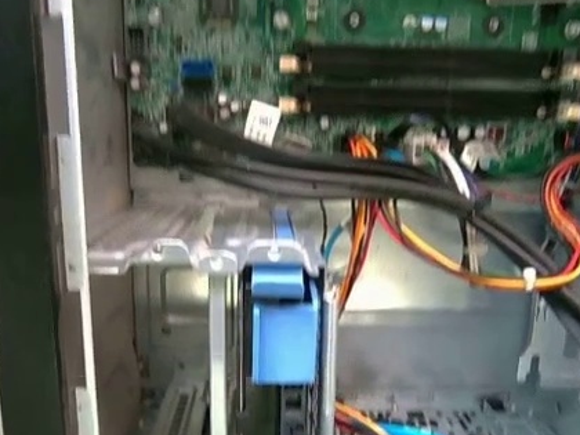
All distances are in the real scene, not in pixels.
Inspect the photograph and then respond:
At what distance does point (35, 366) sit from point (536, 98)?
0.277 meters

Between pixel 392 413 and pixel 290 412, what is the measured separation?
0.572 ft

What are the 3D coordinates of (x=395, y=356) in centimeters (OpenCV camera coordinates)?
(6.8, 9.0, 34.8)

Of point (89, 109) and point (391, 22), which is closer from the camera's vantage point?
point (89, 109)

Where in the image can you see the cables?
(514, 243)

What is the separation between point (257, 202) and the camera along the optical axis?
1.043 ft

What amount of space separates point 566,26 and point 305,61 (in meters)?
0.143

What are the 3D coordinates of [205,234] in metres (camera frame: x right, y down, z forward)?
(-0.032, 0.006, 0.207)

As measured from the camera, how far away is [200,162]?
24.4 centimetres

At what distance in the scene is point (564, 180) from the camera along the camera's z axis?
302 millimetres

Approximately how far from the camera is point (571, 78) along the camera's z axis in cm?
29.3

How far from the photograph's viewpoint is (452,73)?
0.299 meters

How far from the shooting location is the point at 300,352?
0.584 ft

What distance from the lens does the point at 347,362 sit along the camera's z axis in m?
0.347

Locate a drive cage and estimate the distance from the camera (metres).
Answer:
[293,326], 0.176 metres

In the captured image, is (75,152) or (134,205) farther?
(134,205)

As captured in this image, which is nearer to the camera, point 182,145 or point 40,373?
point 40,373

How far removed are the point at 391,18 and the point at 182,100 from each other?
0.389ft

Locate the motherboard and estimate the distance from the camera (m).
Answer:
(390,37), 0.297 m

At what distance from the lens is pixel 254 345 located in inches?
6.95
